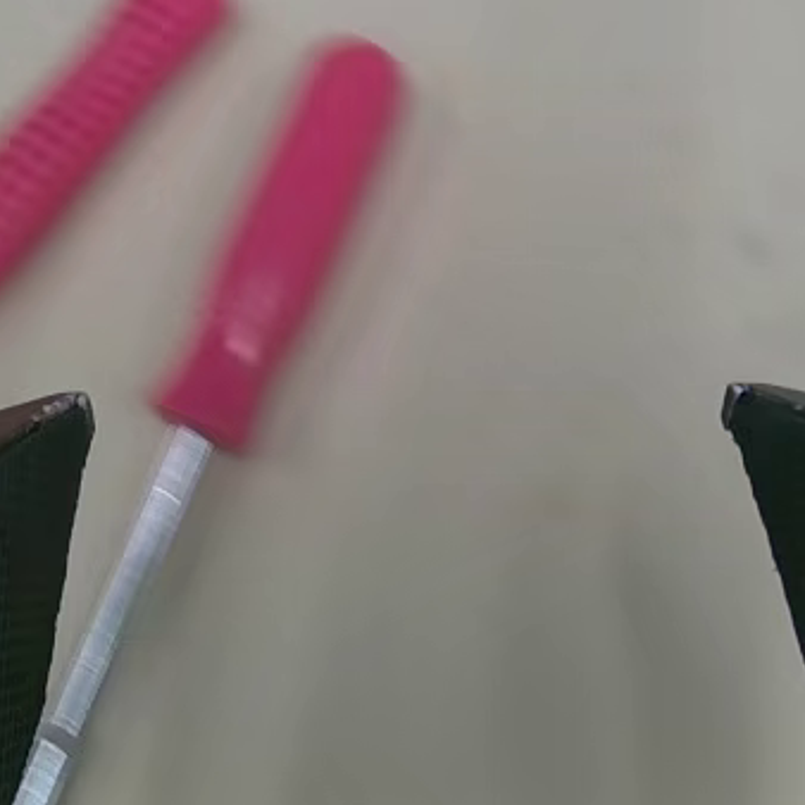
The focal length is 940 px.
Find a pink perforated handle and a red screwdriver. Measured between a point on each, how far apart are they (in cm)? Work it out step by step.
Pink perforated handle: pixel (275, 267), depth ≈ 16.6 cm
Red screwdriver: pixel (339, 127), depth ≈ 17.6 cm
Gap across the image ≈ 2.9 cm
Depth gap = 17.6 - 16.6 = 1.0 cm
Distance = √(gap across the image² + depth gap²) = √(2.9² + 1.0²) = 3.1 cm
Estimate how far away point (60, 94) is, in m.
0.192
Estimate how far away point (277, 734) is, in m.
0.140
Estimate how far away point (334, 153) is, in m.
0.174
